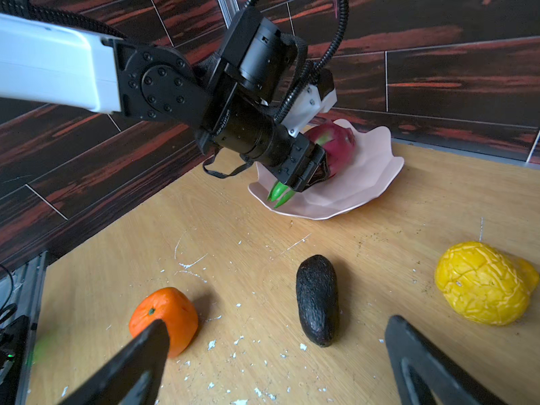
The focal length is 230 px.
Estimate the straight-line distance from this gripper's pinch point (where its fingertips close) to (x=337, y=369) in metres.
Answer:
0.184

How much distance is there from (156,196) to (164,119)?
0.449 metres

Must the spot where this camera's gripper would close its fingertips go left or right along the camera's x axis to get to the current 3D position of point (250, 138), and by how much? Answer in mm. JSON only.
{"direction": "left", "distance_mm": 22}

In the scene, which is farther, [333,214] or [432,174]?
[432,174]

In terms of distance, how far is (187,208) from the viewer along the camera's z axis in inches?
20.56

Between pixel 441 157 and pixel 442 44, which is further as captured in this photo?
pixel 441 157

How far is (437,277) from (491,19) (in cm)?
32.0

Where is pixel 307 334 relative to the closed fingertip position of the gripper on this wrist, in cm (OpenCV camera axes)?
(3.9, 7.9, 14.4)

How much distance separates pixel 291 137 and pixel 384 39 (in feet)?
0.939

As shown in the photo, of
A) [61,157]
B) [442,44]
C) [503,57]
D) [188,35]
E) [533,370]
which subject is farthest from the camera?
[188,35]

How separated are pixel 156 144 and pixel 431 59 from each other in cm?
65.8

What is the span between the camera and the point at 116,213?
25.69 inches

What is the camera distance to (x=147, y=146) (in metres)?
0.641

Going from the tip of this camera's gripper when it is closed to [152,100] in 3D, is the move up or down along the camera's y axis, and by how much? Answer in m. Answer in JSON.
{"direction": "up", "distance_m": 0.136}

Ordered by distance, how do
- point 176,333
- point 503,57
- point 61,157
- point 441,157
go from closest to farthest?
point 176,333
point 503,57
point 441,157
point 61,157

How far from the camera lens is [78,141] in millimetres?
549

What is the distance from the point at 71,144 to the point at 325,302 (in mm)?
657

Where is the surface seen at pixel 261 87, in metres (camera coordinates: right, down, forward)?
(-0.008, -0.108, 0.228)

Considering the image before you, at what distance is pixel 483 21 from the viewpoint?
298 mm

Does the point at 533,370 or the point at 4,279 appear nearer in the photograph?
the point at 533,370

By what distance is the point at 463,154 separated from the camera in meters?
0.401

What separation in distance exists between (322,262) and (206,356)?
7.06 inches

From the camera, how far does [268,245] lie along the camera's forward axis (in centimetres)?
37.2

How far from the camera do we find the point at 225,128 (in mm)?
233

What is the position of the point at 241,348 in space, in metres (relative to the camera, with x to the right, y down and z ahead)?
(-0.034, 0.163, 0.272)

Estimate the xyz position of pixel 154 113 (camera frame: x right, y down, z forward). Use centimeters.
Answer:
(-10.7, -7.7, 21.0)

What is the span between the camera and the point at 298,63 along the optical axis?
0.235m
